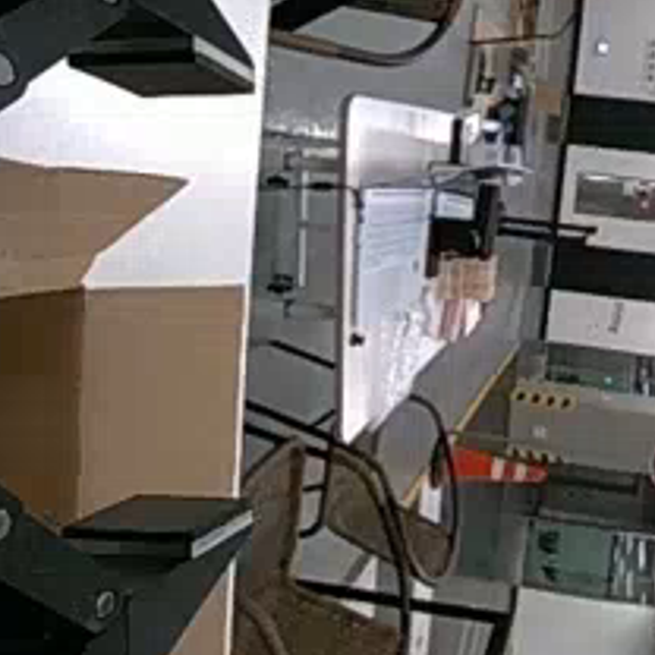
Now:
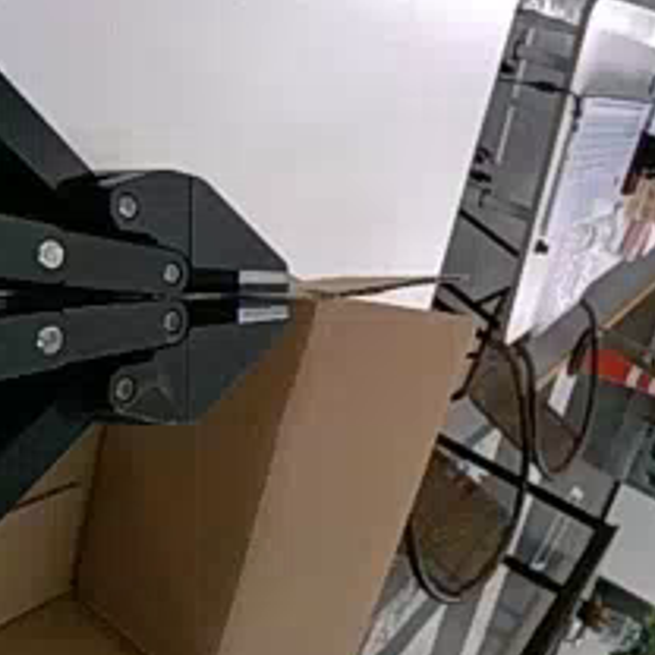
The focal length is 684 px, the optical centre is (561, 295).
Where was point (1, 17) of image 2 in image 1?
out of view
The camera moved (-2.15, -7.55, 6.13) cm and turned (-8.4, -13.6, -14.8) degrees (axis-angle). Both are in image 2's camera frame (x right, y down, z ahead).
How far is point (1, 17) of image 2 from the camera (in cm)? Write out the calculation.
In image 1: out of view, so can't triangulate
Estimated depth ≈ 23.4 cm
